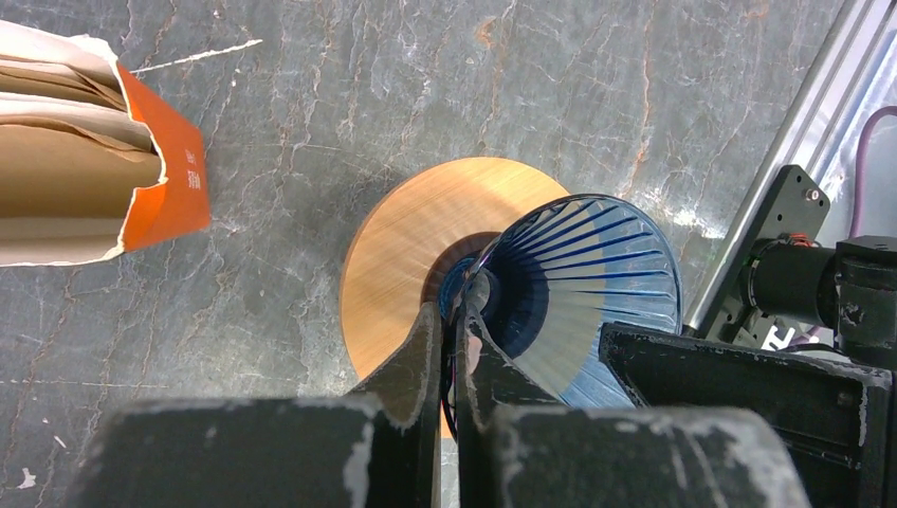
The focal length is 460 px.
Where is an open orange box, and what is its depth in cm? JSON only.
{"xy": [164, 191], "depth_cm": 13.2}
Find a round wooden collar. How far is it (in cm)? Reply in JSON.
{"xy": [423, 234], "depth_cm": 17.9}
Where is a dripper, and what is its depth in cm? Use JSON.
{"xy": [592, 266], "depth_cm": 18.0}
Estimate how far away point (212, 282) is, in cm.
24.9
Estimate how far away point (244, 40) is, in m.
0.24
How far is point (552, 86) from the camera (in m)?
0.31
